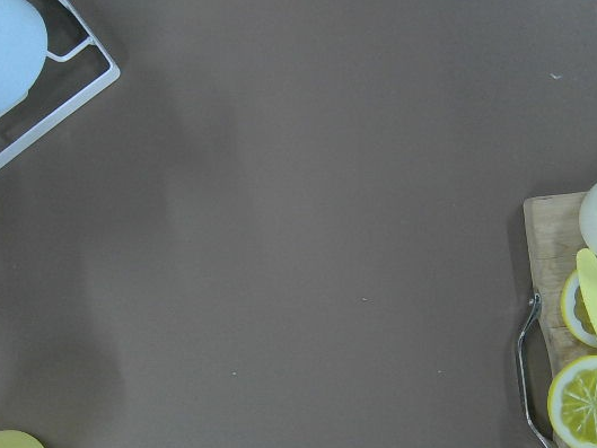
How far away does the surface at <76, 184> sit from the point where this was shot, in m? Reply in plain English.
Maybe 0.365 meters.
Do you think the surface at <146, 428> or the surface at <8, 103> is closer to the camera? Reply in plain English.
The surface at <8, 103> sits closer.
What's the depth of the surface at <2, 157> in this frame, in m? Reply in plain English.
It's about 0.361 meters away.
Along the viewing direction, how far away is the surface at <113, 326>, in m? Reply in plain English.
0.358 meters.
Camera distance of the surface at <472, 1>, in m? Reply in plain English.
0.360 meters.
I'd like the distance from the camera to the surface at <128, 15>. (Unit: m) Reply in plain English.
0.371 meters or so.
